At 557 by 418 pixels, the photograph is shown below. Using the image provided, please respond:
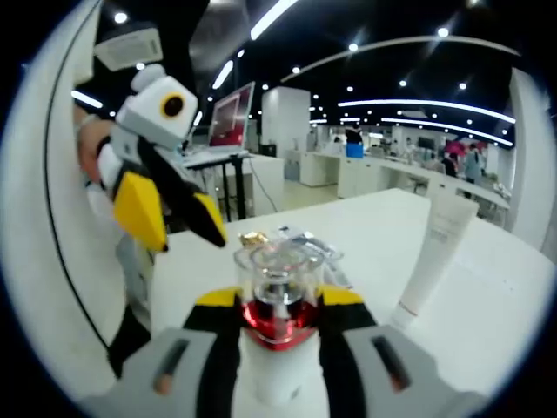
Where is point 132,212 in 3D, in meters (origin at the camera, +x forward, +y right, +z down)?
(0.072, -0.076, 0.003)

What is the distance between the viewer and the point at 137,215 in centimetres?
7.1

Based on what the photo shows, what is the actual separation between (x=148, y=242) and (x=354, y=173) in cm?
293.8

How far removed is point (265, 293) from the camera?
0.242 ft

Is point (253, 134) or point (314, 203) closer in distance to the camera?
point (314, 203)

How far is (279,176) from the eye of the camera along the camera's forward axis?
7.002ft

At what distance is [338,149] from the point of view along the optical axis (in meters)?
3.18

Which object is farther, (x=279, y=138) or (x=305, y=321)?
(x=279, y=138)

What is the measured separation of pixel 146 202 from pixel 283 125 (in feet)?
15.21

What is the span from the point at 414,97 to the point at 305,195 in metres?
4.03

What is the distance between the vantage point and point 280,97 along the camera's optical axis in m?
3.99

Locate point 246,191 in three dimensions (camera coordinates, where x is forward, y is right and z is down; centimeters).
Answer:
(211.4, -38.6, -18.6)

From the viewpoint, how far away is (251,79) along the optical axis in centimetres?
376.1

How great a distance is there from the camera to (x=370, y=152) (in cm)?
424.5

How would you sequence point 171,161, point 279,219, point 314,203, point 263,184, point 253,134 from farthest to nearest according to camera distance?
1. point 253,134
2. point 314,203
3. point 263,184
4. point 279,219
5. point 171,161

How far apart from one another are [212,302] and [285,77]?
15.785ft

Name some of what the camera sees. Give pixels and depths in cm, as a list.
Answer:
- white bottle (279, 300): 7.3 cm
- white tube (432, 261): 14.2 cm

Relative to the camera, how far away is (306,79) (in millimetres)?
3775
